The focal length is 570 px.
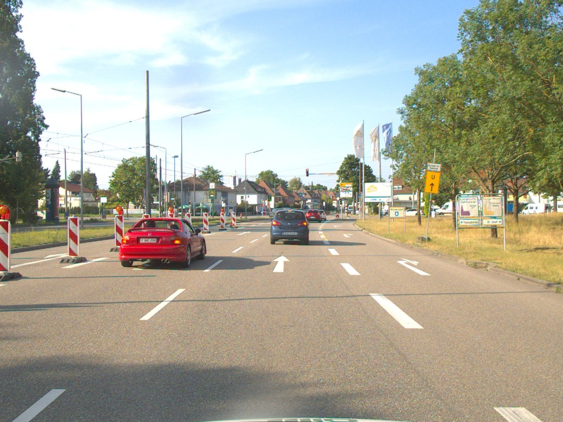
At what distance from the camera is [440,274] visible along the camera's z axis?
546 inches

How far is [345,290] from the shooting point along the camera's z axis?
10.9 m

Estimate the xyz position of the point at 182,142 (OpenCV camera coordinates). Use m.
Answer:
(-8.00, -5.24, 45.79)

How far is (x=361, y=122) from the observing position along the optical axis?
64.8 metres

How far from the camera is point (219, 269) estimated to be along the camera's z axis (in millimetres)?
14330

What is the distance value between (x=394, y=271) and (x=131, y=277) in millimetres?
6432

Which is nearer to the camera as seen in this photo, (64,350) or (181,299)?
(64,350)

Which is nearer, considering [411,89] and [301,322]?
[301,322]

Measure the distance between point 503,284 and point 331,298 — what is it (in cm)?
447

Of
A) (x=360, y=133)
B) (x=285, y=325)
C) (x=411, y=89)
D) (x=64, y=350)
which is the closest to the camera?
(x=64, y=350)

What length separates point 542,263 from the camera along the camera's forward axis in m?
15.7

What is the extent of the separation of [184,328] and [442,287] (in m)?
6.12

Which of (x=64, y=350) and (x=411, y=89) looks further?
(x=411, y=89)

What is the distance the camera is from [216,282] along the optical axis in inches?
458

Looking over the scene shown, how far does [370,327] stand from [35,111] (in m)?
73.0

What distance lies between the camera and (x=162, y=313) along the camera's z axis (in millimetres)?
8190

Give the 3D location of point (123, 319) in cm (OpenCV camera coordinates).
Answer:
(-220, 143, 789)

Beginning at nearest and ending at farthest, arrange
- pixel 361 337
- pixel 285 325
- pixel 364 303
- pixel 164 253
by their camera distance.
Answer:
pixel 361 337
pixel 285 325
pixel 364 303
pixel 164 253

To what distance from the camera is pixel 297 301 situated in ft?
31.3

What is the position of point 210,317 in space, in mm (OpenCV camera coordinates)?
(-1013, 1439, 8070)

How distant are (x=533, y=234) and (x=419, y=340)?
74.5ft

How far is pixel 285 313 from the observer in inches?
332

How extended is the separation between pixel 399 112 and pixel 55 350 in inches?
1071
